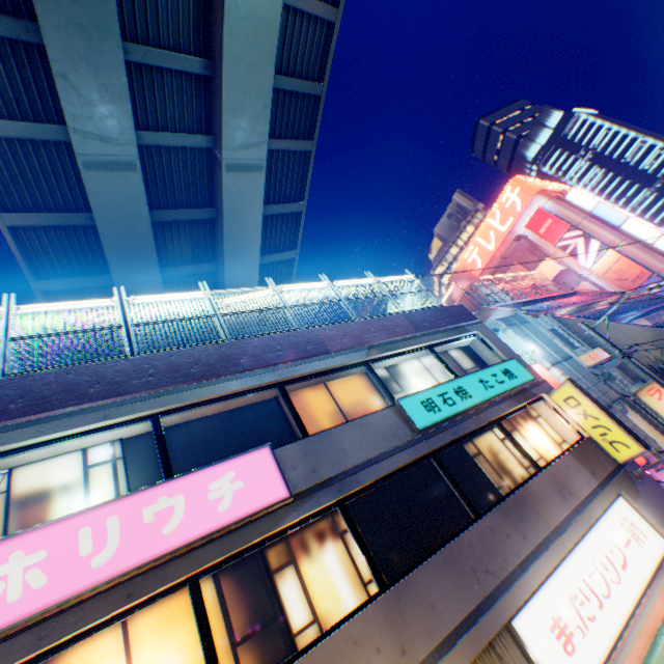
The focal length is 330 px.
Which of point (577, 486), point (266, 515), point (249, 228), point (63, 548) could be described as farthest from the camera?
point (249, 228)

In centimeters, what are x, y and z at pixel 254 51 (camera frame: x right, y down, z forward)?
(-300, -1088, 1287)

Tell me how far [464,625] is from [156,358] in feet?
25.3

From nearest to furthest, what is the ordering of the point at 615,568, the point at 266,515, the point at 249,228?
the point at 266,515 < the point at 615,568 < the point at 249,228

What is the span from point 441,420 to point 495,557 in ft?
9.78

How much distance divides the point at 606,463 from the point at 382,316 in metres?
7.60

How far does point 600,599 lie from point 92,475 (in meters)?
10.1

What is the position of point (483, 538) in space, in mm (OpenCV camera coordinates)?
(3063, 4172, 6691)

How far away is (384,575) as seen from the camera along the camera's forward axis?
6.25 m

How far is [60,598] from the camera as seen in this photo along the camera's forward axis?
4.27 m

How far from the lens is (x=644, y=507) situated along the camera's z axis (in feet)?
28.1

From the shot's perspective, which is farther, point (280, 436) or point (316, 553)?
point (280, 436)

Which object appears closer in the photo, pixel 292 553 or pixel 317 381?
pixel 292 553

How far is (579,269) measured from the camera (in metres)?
37.8

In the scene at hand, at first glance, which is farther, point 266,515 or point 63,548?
point 266,515

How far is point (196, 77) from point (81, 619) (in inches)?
684

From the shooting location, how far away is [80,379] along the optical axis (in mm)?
6570

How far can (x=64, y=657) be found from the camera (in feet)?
14.5

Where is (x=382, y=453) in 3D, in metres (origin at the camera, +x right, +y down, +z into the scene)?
(1.12, 2.73, 7.42)

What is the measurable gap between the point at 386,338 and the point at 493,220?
141ft

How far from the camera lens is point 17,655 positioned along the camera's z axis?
12.9ft

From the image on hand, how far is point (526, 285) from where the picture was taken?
33.8m

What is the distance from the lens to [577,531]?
7.46 meters
